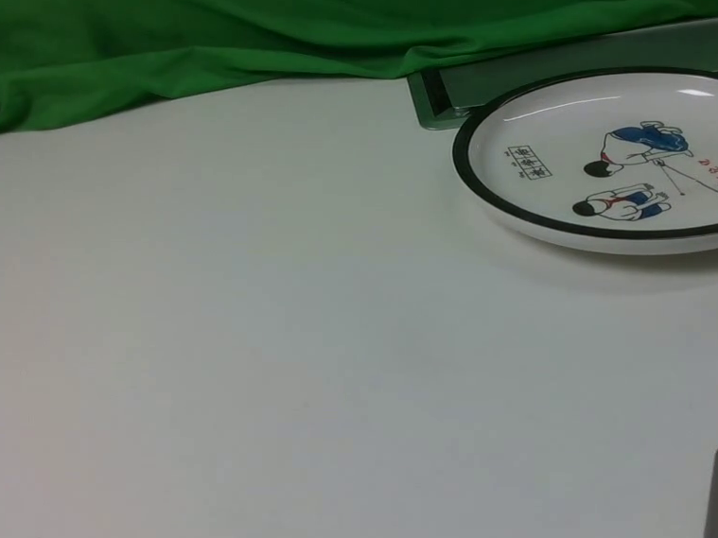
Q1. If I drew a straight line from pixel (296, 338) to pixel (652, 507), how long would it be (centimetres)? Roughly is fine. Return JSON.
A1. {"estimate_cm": 17}

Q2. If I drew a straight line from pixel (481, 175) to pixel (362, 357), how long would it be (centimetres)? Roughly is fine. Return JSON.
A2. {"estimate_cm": 14}

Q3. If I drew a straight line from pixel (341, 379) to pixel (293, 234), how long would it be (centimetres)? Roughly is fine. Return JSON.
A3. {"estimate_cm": 12}

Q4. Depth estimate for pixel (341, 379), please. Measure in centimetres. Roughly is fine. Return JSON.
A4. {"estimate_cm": 35}

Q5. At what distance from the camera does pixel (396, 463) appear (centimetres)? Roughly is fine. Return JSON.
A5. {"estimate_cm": 31}

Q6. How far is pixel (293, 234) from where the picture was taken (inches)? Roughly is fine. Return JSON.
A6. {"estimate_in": 18}

